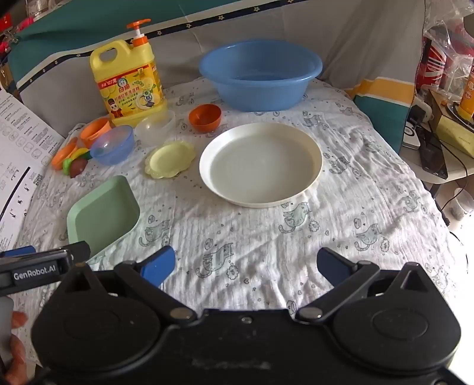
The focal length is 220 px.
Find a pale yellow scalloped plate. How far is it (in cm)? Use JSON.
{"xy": [171, 158], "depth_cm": 37.9}
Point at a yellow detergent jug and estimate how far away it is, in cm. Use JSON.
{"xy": [129, 83], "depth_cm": 38.6}
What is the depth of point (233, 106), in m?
0.446
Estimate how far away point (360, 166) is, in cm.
32.1
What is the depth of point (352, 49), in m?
0.451
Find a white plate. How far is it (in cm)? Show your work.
Location: (255, 165)
Opposite edges: (199, 165), (321, 165)
Size in pixels = 321 - 199 = 122 px
Real size ≈ 18.6 cm
Depth = focal length * real size / size in pixels = 220 * 18.6 / 122 = 33.5 cm
